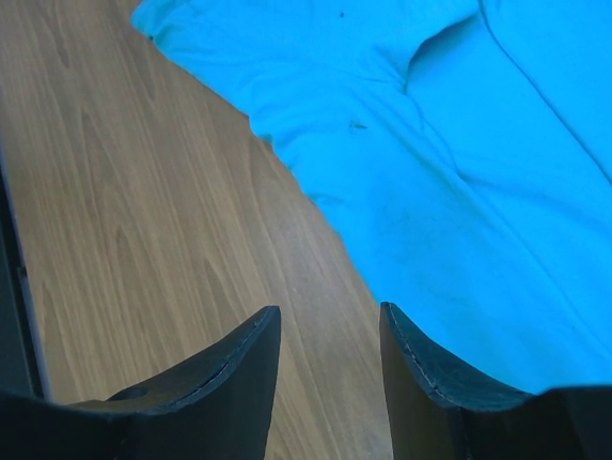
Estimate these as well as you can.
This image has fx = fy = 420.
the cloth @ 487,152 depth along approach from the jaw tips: 12.7 centimetres
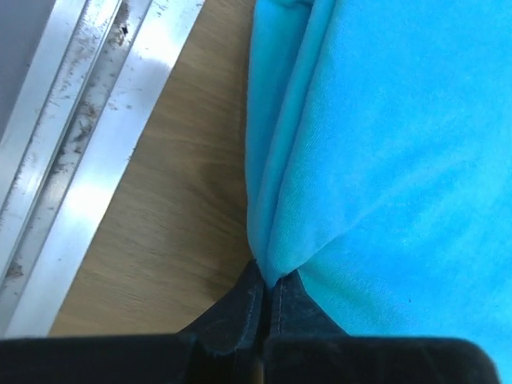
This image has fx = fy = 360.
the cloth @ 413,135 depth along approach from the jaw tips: 3.1 centimetres
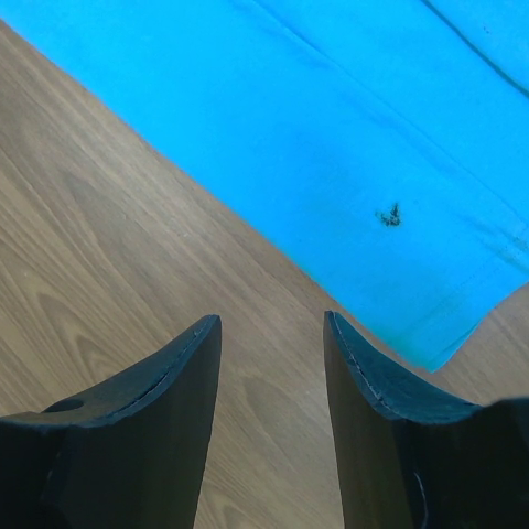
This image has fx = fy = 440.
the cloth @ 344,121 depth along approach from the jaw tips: 11.3 centimetres
